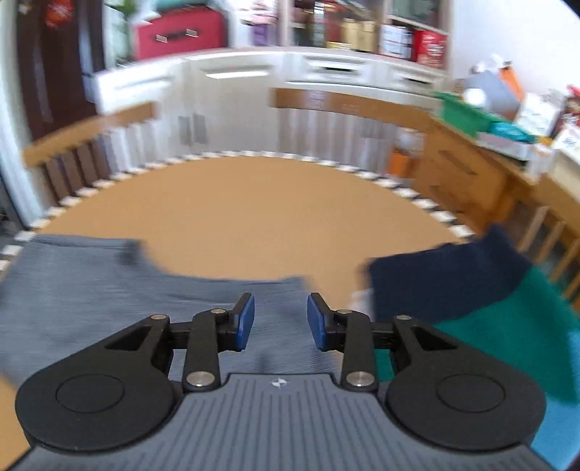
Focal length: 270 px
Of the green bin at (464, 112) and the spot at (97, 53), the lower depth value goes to the green bin at (464, 112).
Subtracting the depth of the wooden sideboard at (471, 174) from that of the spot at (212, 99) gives 13.9 inches.
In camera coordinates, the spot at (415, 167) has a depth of 38.6 inches.
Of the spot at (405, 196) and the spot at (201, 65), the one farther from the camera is the spot at (201, 65).
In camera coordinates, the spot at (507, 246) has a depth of 8.9 inches.
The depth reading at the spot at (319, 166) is 21.5 inches.
